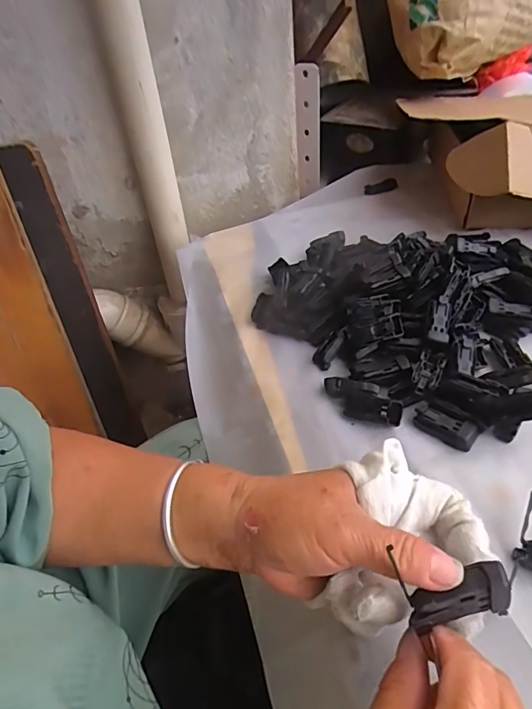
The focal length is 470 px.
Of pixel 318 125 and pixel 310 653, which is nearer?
pixel 310 653

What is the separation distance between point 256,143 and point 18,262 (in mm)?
359

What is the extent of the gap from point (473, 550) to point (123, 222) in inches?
25.03

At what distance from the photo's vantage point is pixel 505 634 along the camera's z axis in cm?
26.6

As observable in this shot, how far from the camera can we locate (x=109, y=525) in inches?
11.02

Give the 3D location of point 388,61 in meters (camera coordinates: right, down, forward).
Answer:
(0.181, -0.434, 0.693)

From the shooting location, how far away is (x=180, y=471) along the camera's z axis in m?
0.28

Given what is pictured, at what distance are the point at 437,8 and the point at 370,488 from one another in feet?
2.17

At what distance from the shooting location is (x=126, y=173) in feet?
2.11

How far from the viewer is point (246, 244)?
0.61 meters

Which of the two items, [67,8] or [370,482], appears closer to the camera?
[370,482]

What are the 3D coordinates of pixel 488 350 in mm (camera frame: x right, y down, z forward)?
(203, -4, 428)

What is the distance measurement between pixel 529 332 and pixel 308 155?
44.6cm

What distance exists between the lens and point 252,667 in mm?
411

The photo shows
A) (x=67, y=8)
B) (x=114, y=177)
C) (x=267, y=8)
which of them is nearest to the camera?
(x=67, y=8)

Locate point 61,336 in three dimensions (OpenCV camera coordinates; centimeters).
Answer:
(-29.6, -2.7, 67.9)

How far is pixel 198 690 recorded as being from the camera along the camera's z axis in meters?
0.41

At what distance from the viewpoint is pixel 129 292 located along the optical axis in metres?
0.78

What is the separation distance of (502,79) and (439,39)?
0.17 meters

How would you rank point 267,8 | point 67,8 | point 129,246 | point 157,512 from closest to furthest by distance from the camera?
point 157,512 < point 67,8 < point 267,8 < point 129,246

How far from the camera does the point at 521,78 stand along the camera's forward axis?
28.03 inches

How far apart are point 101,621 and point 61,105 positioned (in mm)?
603

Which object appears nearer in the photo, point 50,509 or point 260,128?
point 50,509
